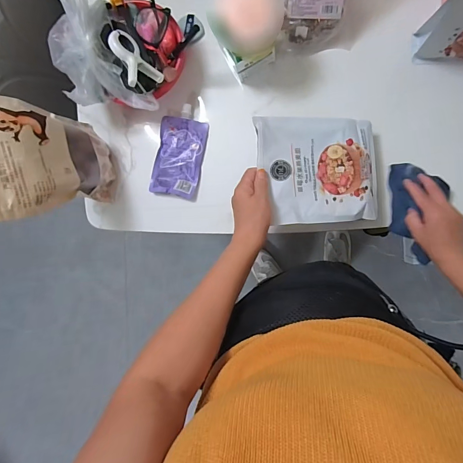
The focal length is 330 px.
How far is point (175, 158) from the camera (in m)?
0.60
